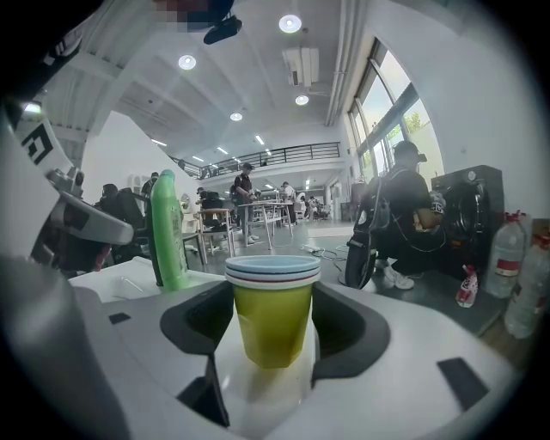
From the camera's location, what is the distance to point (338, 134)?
15.744 feet

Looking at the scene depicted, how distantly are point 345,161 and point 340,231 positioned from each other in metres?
3.37

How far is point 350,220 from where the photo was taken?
4620mm

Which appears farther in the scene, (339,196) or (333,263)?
(339,196)

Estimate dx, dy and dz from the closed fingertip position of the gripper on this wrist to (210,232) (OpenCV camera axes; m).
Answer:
(-0.794, 0.121, 1.406)

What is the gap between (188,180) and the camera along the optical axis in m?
4.45

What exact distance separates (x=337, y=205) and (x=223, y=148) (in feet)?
22.23

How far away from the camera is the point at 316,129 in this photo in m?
5.10

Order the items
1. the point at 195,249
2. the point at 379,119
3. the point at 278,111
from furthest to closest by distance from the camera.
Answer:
the point at 278,111, the point at 379,119, the point at 195,249

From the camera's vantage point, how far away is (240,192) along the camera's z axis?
2254 millimetres

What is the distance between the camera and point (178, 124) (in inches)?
181.75

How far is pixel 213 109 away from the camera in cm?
440.5

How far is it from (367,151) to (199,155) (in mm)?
8683

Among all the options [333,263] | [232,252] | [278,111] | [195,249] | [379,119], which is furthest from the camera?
[278,111]

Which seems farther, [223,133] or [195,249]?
[223,133]

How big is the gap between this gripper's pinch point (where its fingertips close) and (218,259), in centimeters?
186.2

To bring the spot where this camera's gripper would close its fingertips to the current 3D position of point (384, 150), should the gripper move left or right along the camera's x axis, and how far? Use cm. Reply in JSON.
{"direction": "right", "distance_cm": 281.9}

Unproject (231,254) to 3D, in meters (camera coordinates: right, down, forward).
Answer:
(-0.552, 0.460, 1.562)

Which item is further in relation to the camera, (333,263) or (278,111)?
(278,111)

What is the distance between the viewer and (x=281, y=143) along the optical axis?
5611mm

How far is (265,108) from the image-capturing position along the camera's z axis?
187.28 inches

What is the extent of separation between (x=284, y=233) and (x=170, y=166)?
4.18 metres

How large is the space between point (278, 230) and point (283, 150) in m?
4.00

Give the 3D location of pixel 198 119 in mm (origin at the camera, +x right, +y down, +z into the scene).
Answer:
(-3675, -4710, 4741)

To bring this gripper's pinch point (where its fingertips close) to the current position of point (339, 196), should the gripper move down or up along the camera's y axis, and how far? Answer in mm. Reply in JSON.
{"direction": "up", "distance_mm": 1051}

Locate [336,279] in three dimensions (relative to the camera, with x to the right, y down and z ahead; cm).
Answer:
(52.2, 52.2, 98.4)

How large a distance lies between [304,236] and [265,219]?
115.6 cm
